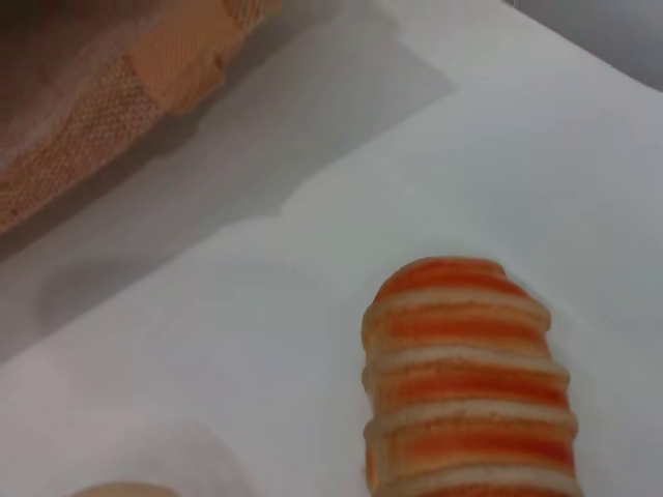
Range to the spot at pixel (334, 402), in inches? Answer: I'd say 8.5 inches.
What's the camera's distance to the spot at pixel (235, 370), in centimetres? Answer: The depth is 22.1 centimetres.
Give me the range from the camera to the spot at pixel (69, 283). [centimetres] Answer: The spot at pixel (69, 283) sits about 23.6 centimetres away.
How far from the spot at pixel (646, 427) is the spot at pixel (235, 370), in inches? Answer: Straight line: 5.5 inches.
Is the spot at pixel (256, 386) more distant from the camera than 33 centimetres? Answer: no
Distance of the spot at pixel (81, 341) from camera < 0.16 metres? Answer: no
